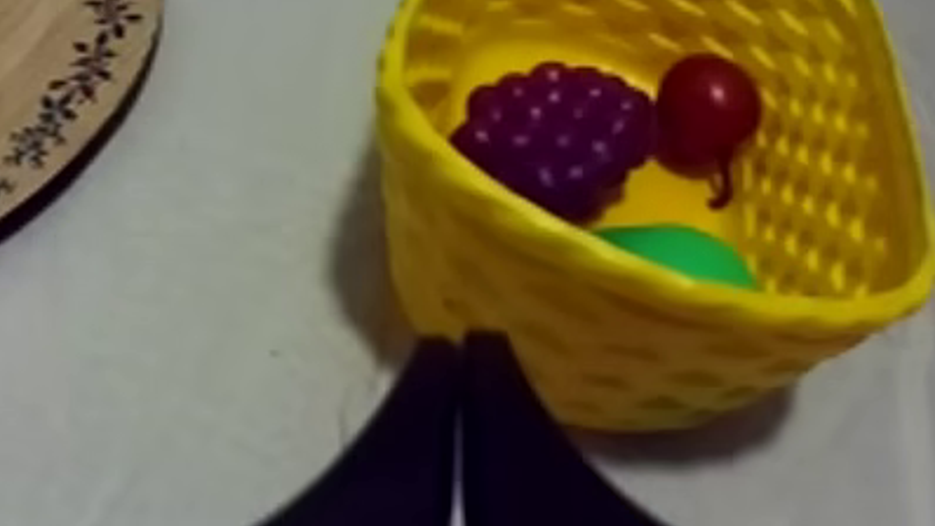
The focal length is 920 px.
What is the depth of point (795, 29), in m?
0.379
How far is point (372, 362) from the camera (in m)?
0.292
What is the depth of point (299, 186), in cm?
33.2
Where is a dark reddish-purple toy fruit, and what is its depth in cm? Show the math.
Pixel: (555, 132)
Opposite edges: (483, 87), (630, 171)
Span in pixels = sqrt((630 - 483)^2 + (171 - 87)^2) = 169 px
Physical span: about 6.1 cm
Depth = focal length * physical span / span in pixels = 920 * 6.1 / 169 = 33.2 cm
